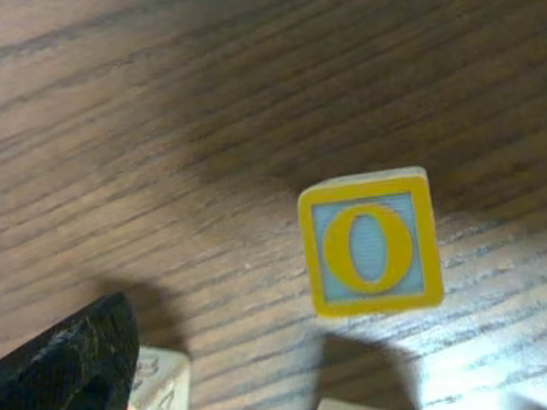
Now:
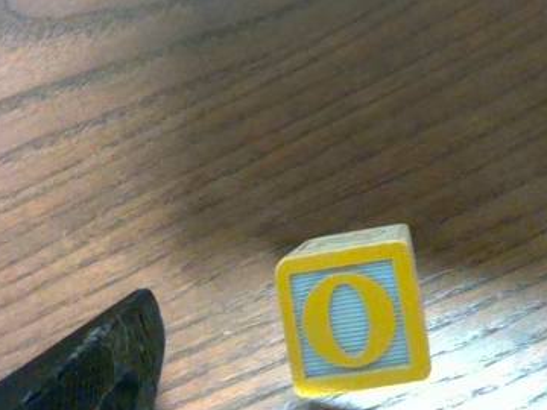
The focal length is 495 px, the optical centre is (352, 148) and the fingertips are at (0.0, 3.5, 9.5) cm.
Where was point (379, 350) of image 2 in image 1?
[395, 278]
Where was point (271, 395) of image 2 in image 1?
[289, 325]
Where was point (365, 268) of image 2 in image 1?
[384, 199]
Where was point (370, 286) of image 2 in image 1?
[389, 217]
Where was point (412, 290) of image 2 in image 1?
[429, 223]
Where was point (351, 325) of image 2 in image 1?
[370, 254]
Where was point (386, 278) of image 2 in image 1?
[405, 210]
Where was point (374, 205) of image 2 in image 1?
[392, 148]
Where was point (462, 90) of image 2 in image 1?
[483, 36]
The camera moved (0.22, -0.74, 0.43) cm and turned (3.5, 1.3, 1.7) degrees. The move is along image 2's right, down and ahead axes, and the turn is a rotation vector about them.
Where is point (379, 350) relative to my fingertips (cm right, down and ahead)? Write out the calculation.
In image 1: (395, 278)
Lens distortion: small
Corrected for the turn = (395, 278) rotated by (-3.5, -1.3, -1.7) degrees = (389, 309)
Parallax in y = 309 - 350 = -41 px
Pixels from centre = 309 - 148 = 161 px
Depth = (focal length × move down - pixels from centre × move ahead) / parallax = (495 × (-0.74) - 161 × 0.43) / (-41) = (-366.3 - 69.23) / (-41) = -435.53 / (-41) = 10.6 cm
Right of the camera = (x - centre x) × depth / focal length = (379 - 352) × 10.6 / 495 = 0.6 cm
Down from the camera = (y - centre y) × depth / focal length = (350 - 148) × 10.6 / 495 = 4.3 cm
Offset = (right, down, depth) - fingertips = (0.6, 4.3, 10.6) - (0.0, 3.5, 9.5) = (0.6, 0.8, 1.1) cm
If I closed now, would that point be between the fingertips? maybe
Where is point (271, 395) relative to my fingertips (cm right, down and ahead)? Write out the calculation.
In image 1: (289, 325)
Lens distortion: small
Corrected for the turn = (289, 325) rotated by (-3.5, -1.3, -1.7) degrees = (282, 363)
Parallax in y = 363 - 395 = -32 px
Pixels from centre = 363 - 148 = 215 px
Depth = (focal length × move down - pixels from centre × move ahead) / parallax = (495 × (-0.74) - 215 × 0.43) / (-32) = (-366.3 - 92.45) / (-32) = -458.75 / (-32) = 14.3 cm
Right of the camera = (x - centre x) × depth / focal length = (271 - 352) × 14.3 / 495 = -2.3 cm
Down from the camera = (y - centre y) × depth / focal length = (395 - 148) × 14.3 / 495 = 7.1 cm
Offset = (right, down, depth) - fingertips = (-2.3, 7.1, 14.3) - (0.0, 3.5, 9.5) = (-2.3, 3.6, 4.8) cm
If I closed now, would that point be between the fingertips? no
